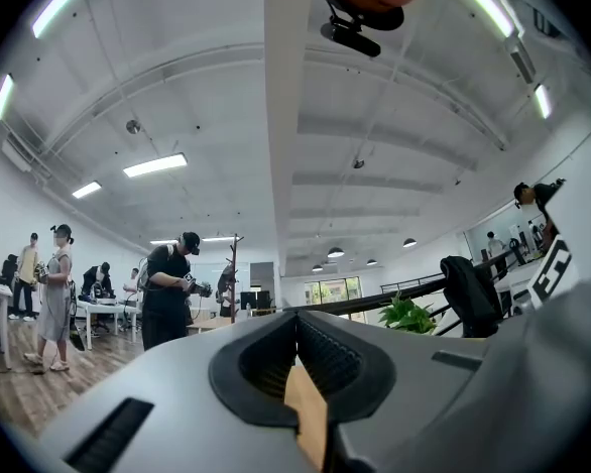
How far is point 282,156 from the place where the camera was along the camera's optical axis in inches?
47.84

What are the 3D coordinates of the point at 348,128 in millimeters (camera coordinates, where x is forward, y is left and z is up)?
(2460, -997, 2051)

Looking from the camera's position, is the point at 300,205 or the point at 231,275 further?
the point at 300,205

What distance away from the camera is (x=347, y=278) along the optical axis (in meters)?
7.363

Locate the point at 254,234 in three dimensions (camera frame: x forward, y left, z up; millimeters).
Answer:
(6628, 1812, 93)

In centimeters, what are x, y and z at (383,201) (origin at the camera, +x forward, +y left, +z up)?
(487.5, -310.6, 125.7)

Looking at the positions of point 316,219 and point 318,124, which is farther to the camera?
point 316,219

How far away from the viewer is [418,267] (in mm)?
5951

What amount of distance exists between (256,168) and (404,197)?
5.019 m

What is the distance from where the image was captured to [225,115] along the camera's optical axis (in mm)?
2045

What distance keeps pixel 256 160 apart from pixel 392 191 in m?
4.205

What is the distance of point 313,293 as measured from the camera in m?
6.938

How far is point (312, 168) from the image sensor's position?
3518mm

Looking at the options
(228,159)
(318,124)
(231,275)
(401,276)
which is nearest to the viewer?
(231,275)

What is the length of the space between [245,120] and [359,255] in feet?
25.280

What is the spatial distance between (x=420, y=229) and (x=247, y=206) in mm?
7300

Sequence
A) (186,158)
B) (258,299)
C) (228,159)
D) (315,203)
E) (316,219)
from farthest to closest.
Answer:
1. (316,219)
2. (315,203)
3. (258,299)
4. (228,159)
5. (186,158)

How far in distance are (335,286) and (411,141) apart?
651.4 centimetres

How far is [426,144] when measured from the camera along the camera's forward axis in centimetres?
264.7

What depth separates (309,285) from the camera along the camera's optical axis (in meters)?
7.051

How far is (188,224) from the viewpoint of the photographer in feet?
17.024

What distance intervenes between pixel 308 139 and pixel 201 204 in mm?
3653

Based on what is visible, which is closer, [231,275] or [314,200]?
[231,275]
